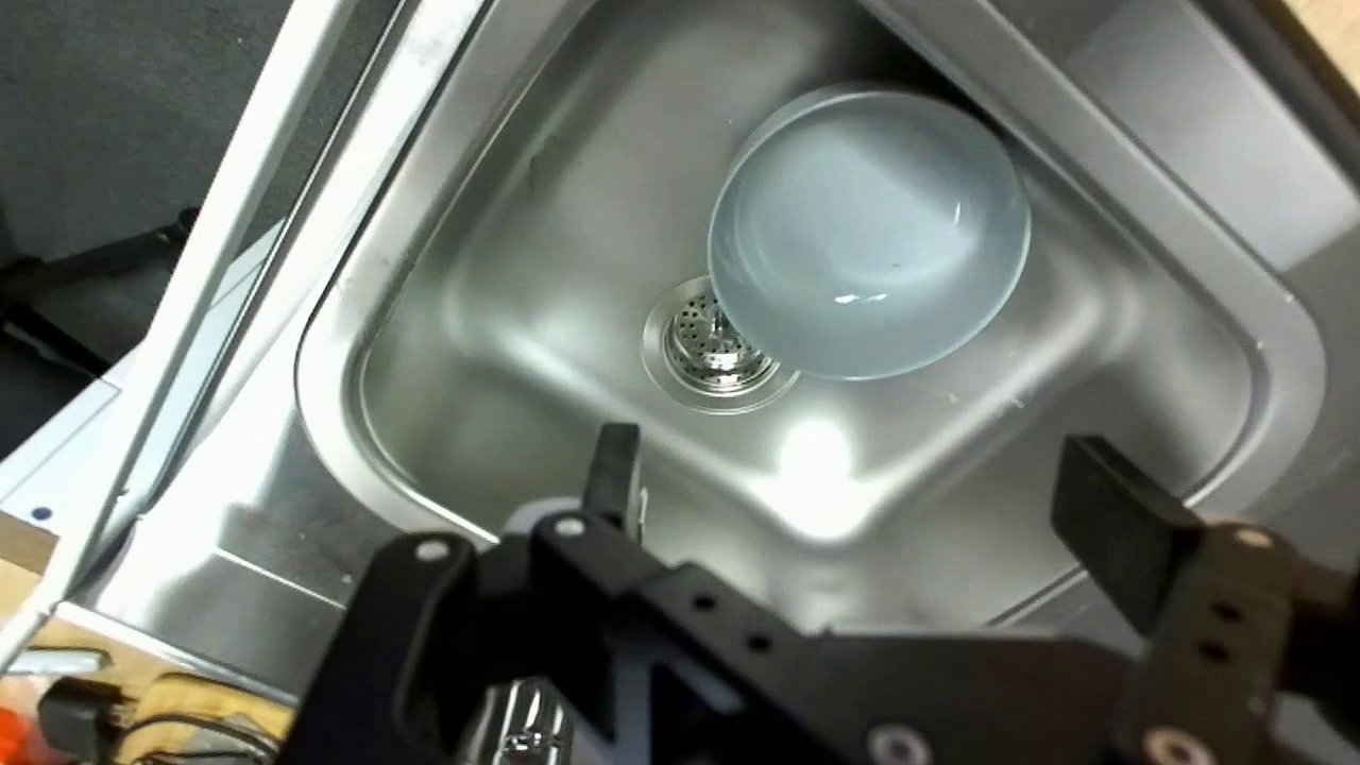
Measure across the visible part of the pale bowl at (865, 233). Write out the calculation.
True size: about 18.6 cm
Edge pixels: (713, 209), (1025, 261)
Size in the image = sqrt((1025 - 713)^2 + (261 - 209)^2) = 316 px
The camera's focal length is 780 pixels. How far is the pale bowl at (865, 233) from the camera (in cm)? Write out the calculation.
Depth = focal length * true size / size in the image = 780 * 18.6 / 316 = 45.9 cm
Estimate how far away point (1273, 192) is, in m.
0.335
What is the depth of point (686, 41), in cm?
44.9
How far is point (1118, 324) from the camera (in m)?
0.506
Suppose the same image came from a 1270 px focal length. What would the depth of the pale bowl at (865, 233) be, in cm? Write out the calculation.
Depth = focal length * true size / size in the image = 1270 * 18.6 / 316 = 74.8 cm
